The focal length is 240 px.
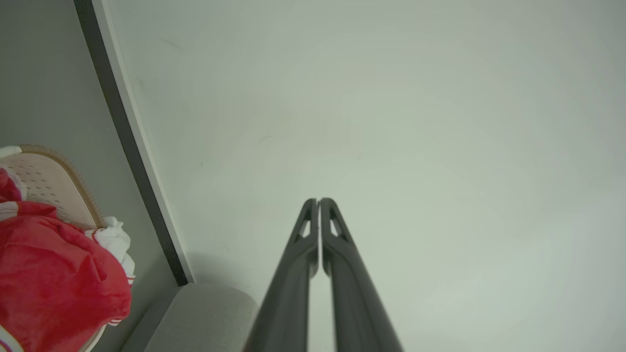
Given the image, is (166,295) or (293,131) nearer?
(293,131)

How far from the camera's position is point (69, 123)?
1.513ft

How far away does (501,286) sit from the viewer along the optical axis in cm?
81.5

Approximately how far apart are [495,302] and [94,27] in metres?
1.421

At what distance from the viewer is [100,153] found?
539 mm

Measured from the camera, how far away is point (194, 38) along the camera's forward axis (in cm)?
49.1

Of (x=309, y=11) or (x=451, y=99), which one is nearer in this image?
(x=309, y=11)

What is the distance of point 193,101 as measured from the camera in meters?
0.554

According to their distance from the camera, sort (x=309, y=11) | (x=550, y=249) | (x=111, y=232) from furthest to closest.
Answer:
(x=550, y=249) > (x=309, y=11) > (x=111, y=232)

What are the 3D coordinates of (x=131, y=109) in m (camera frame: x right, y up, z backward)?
(-0.430, 0.182, -0.551)

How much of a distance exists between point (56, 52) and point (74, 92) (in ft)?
0.255

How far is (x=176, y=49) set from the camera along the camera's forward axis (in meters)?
0.500

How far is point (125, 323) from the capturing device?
1.998 ft

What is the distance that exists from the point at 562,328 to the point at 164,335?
145.1cm

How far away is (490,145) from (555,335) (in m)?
0.997

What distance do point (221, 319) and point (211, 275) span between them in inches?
10.27

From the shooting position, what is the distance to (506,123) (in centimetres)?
56.1

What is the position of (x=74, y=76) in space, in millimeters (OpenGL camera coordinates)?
(-494, 227, -466)

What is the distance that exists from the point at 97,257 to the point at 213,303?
36.8cm

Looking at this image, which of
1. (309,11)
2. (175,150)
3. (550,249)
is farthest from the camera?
(550,249)

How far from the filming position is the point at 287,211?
0.702m

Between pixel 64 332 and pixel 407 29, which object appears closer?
pixel 64 332

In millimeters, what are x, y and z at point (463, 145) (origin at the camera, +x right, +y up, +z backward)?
(378, 102, -593)
